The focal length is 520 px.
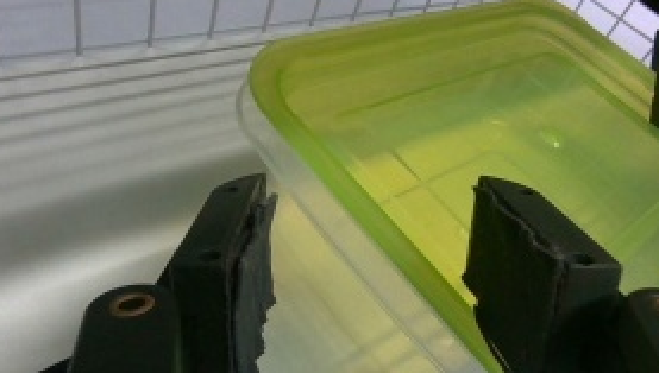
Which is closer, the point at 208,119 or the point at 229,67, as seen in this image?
the point at 208,119

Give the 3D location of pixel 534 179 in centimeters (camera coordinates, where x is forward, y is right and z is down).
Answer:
(17.9, 7.1, -0.2)

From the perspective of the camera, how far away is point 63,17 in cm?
19.1

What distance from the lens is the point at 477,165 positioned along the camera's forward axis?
0.18 metres

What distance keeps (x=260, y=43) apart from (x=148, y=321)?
173 millimetres

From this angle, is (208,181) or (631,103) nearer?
(208,181)

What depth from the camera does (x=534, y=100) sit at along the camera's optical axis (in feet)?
0.66

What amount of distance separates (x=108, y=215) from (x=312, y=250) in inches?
2.30

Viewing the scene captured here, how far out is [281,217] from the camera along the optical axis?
158 mm

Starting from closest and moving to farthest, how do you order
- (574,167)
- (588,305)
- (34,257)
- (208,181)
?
(588,305) → (34,257) → (208,181) → (574,167)

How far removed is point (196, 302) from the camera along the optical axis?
0.07 metres

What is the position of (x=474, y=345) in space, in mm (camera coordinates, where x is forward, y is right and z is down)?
(88, 25, 27)

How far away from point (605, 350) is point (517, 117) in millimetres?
138

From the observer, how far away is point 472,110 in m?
0.19

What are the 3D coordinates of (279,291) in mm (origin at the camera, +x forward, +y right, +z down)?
(141, -14, 29)

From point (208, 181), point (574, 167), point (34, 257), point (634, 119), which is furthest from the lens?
point (634, 119)

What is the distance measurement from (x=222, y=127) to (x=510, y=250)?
11.9 centimetres

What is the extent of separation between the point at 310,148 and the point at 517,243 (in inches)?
1.72

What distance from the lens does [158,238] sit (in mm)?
140

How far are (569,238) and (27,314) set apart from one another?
115 millimetres

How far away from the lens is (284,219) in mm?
158

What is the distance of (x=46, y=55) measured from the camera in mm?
175

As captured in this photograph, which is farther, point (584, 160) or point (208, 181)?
point (584, 160)
